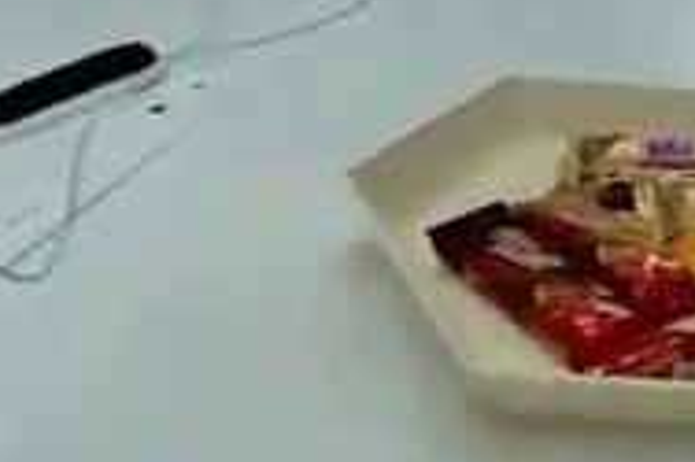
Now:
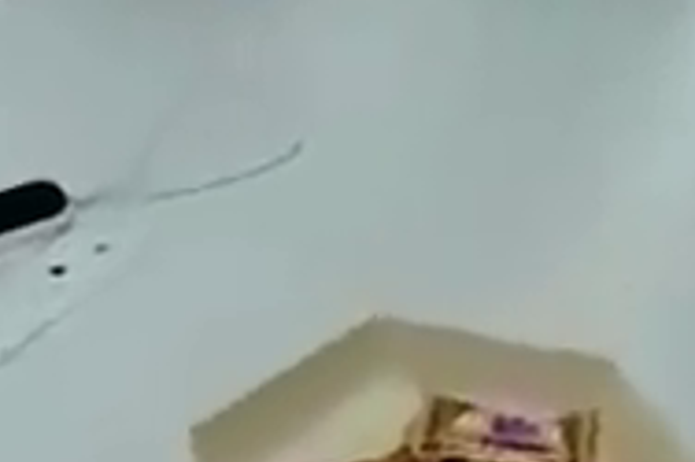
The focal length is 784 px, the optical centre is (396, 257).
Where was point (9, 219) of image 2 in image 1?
[98, 78]
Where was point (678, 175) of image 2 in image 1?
out of view
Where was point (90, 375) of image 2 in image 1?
[214, 179]
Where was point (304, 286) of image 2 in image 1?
[415, 89]
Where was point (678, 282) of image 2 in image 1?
out of view
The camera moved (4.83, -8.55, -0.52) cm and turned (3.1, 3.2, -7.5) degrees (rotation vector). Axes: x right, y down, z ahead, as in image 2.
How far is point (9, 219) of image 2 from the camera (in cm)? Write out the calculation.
Match in image 1: (98, 78)
Lens distortion: too large to triangulate
Estimated depth ≈ 43.8 cm
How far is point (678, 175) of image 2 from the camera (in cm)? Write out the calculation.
Match in image 1: out of view, so can't triangulate
Estimated depth ≈ 61.6 cm
